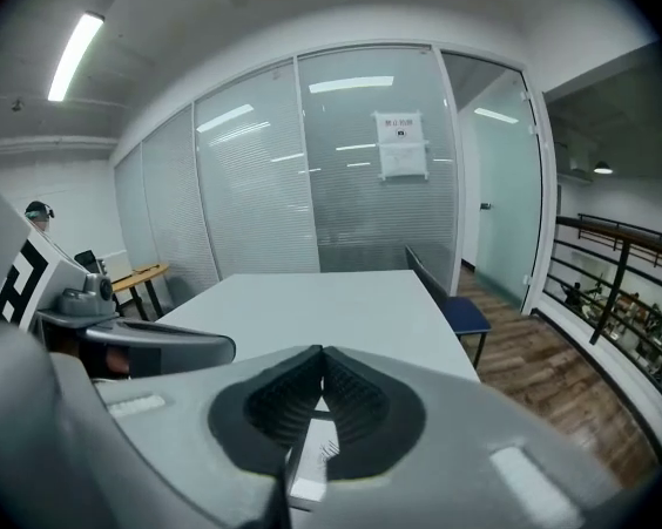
### Could you estimate how far the spot at pixel (457, 217) is from the camera? In m, please. Just the number.
1.19

### Camera distance of the spot at pixel (458, 292)? In m, please. Just the number.
2.01

### What distance is the spot at pixel (249, 198) from the camera at? In m, please. Just the number.
1.39

### Which one is deeper in the image, the spot at pixel (349, 108) or the spot at pixel (204, 208)?
spot at pixel (204, 208)

